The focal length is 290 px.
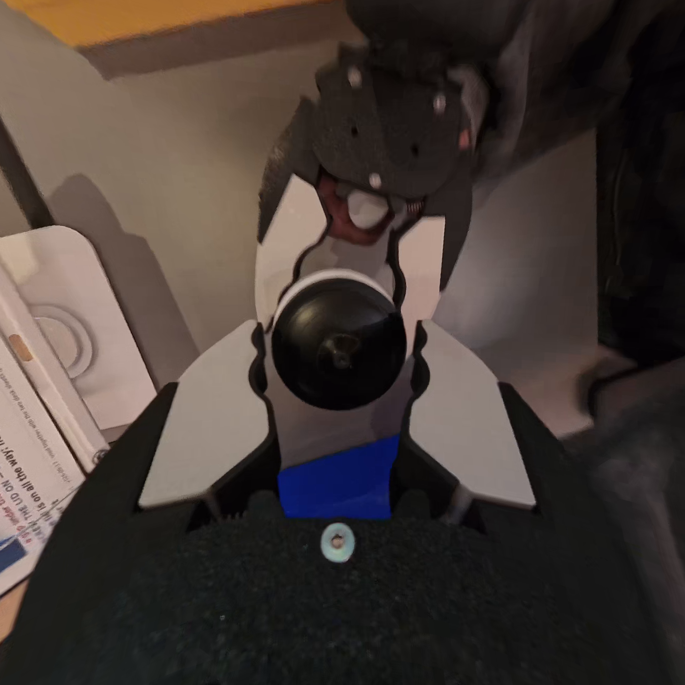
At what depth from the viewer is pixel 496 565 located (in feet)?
0.151

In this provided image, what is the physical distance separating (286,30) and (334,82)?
223mm

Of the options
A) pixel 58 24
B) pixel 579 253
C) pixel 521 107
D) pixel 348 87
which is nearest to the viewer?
pixel 348 87

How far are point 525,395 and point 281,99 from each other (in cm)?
45.0

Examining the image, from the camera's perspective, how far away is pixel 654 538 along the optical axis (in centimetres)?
21.3

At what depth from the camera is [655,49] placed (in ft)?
0.849

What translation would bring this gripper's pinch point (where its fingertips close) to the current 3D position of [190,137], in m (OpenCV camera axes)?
(-0.149, -0.193, 0.141)

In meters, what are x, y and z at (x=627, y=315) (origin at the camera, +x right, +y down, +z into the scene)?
(0.363, -0.034, 0.366)

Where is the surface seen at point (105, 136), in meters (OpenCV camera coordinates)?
(-0.229, -0.200, 0.278)

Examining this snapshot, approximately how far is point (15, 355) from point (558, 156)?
20.56 inches

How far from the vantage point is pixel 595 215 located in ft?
1.097

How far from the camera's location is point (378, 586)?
0.044 metres

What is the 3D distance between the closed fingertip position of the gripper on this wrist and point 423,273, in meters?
0.060

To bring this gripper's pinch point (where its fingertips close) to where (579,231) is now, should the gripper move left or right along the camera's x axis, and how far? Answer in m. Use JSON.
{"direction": "right", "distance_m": 0.280}

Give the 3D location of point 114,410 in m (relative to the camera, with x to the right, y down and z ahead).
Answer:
(-0.276, 0.082, 0.348)

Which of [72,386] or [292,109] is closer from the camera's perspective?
[72,386]

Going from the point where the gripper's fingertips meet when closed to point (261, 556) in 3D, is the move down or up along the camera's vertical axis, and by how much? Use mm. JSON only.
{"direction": "down", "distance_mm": 45}

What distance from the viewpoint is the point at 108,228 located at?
30.0 centimetres

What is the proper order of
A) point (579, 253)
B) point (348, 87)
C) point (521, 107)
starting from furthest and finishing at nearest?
point (579, 253) > point (521, 107) > point (348, 87)

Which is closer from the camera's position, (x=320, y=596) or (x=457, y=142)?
(x=320, y=596)

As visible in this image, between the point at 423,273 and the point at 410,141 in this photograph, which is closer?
the point at 410,141

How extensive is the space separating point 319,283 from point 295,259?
0.137 feet

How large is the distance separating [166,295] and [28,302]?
0.141m

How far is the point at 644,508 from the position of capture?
0.205 m

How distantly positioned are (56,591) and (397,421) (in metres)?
0.365

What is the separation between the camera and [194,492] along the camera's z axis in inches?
2.37

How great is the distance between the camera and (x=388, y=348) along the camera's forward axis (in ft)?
0.433
